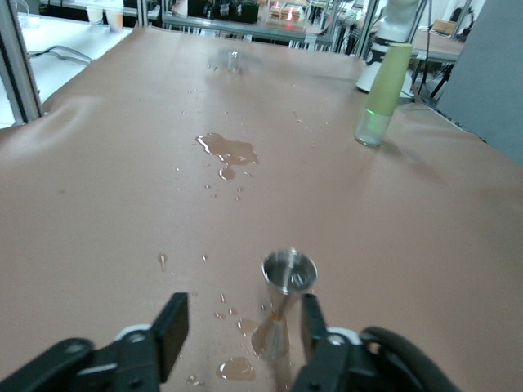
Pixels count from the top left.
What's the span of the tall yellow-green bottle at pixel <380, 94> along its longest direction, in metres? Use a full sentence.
Tip to tip, the tall yellow-green bottle at pixel <380, 94> measures about 0.238 metres.

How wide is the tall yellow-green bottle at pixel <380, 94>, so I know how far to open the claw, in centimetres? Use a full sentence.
To grasp the tall yellow-green bottle at pixel <380, 94>, the gripper must open about 6.9 centimetres.

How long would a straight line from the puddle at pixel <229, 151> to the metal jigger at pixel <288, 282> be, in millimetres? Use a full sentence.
The Euclidean distance from the puddle at pixel <229, 151> to the metal jigger at pixel <288, 282> measures 463 millimetres.

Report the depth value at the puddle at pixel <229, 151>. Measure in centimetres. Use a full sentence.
In camera coordinates, the puddle at pixel <229, 151> has a depth of 67.5 centimetres.

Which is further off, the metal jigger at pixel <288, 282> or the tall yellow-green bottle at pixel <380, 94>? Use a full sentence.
Checking the metal jigger at pixel <288, 282> against the tall yellow-green bottle at pixel <380, 94>, the farther from the camera turns out to be the tall yellow-green bottle.

